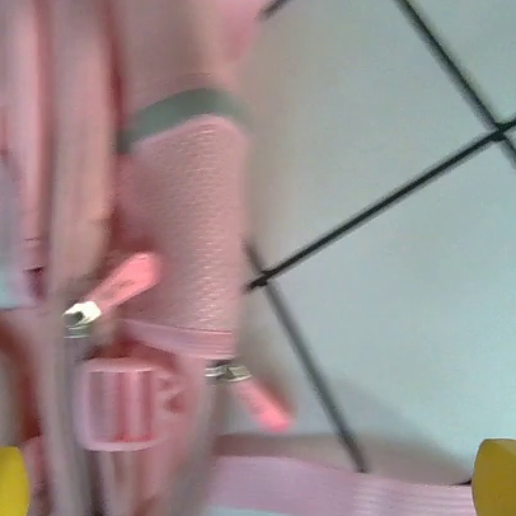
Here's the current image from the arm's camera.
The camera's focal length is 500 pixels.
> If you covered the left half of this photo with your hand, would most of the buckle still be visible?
no
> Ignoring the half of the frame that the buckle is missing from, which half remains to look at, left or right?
left
